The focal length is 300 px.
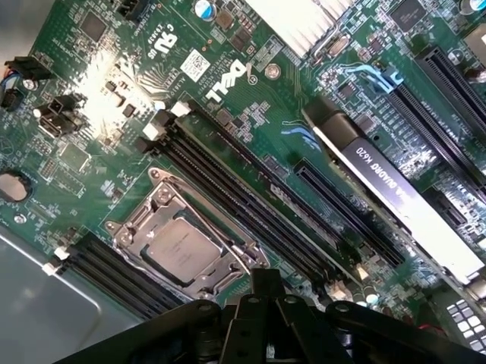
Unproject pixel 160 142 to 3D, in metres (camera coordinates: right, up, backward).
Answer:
(-0.045, 0.024, -0.166)

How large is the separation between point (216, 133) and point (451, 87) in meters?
0.118

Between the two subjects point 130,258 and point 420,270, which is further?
point 130,258

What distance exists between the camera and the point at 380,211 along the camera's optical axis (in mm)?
104

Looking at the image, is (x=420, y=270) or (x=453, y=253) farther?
(x=420, y=270)

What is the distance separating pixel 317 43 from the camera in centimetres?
14.7

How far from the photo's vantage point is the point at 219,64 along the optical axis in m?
0.159

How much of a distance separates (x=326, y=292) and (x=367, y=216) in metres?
0.056

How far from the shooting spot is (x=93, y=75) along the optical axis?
6.65 inches

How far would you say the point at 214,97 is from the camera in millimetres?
166

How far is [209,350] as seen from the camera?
0.097m

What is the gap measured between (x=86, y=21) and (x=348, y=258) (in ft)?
0.651

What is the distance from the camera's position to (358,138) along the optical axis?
0.319ft

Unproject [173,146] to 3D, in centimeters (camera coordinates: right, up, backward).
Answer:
(-4.1, 2.4, -17.8)

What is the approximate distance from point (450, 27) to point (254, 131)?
10.7 cm

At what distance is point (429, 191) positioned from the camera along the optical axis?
17.0 centimetres

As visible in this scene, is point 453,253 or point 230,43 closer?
point 453,253
